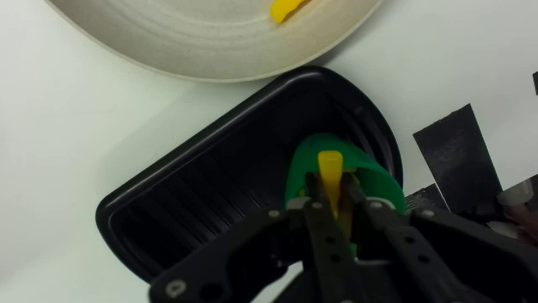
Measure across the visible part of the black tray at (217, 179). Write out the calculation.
Actual size ≈ 24.6 cm
Edges: (97, 223), (380, 114)
Apparent size = sqrt((380 - 97)^2 + (223 - 114)^2) = 303 px
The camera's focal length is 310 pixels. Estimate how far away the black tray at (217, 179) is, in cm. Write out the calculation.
Distance from the camera = focal length * actual size / apparent size = 310 * 24.6 / 303 = 25.2 cm
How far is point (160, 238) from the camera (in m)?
0.29
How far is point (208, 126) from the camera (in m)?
0.23
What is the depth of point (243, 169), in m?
0.27
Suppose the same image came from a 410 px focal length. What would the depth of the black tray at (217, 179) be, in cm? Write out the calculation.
Distance from the camera = focal length * actual size / apparent size = 410 * 24.6 / 303 = 33.3 cm
